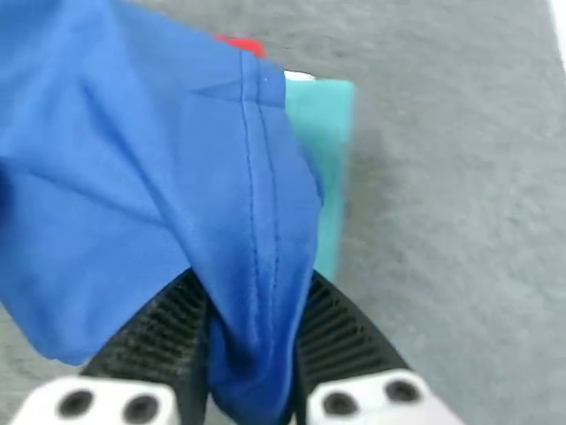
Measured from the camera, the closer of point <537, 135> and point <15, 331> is point <15, 331>.
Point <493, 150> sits 344mm from the camera.
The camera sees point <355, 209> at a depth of 322mm.
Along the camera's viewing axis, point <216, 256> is 109mm out.
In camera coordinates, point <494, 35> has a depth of 353mm.
